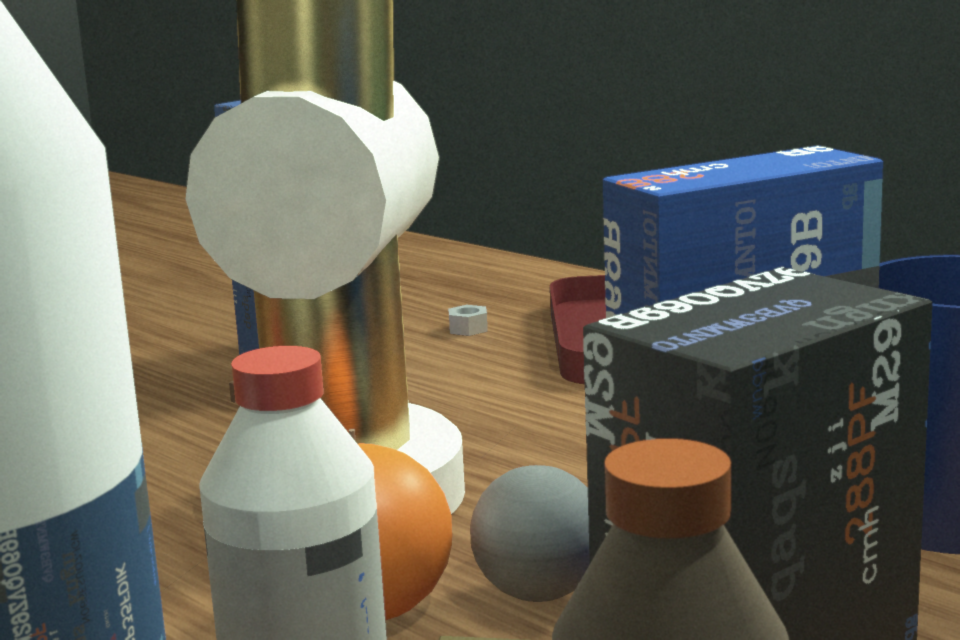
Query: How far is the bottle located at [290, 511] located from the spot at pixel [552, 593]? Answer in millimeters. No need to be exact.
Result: About 156 mm, straight-line.
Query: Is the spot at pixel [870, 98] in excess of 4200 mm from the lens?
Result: No
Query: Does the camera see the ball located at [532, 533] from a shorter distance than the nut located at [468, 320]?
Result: Yes
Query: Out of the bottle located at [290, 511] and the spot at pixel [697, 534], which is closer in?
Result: That's the spot at pixel [697, 534].
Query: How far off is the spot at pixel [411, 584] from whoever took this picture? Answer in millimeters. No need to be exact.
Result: That's 569 mm.
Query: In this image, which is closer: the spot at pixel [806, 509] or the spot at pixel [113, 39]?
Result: Looks like the spot at pixel [806, 509].
